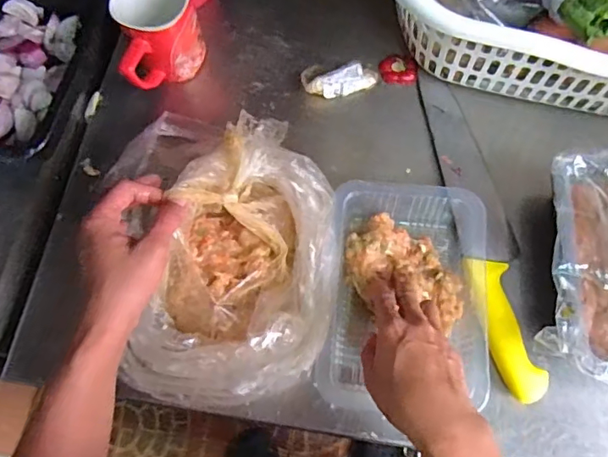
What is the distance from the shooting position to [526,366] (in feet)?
1.470

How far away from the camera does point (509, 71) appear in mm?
482

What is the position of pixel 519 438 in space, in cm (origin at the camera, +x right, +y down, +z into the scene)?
(18.6, 18.1, 44.5)

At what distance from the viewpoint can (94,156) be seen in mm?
575

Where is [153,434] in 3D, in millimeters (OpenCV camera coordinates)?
(-340, 466, 1204)

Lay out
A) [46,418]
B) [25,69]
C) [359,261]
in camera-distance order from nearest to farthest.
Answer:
[46,418] → [359,261] → [25,69]

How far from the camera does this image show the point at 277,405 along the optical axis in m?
0.462

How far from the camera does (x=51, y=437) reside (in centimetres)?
33.3

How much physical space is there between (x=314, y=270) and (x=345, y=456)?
34.59 inches

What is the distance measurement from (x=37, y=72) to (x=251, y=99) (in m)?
0.215

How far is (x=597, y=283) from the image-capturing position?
45.1 centimetres

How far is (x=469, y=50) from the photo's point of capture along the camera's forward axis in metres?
0.470

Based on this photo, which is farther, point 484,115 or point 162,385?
point 484,115

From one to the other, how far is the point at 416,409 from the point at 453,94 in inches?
13.86

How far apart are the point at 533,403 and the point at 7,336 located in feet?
1.582

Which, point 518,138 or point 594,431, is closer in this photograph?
point 594,431

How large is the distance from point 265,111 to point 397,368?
329mm

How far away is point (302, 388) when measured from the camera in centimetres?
46.2

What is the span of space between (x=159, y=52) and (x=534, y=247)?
1.378 feet

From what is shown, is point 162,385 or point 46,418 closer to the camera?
point 46,418

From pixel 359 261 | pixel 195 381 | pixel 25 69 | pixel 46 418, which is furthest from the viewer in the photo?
pixel 25 69

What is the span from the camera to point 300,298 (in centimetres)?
44.6

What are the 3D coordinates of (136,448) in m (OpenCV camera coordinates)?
(-0.375, 0.492, 1.193)
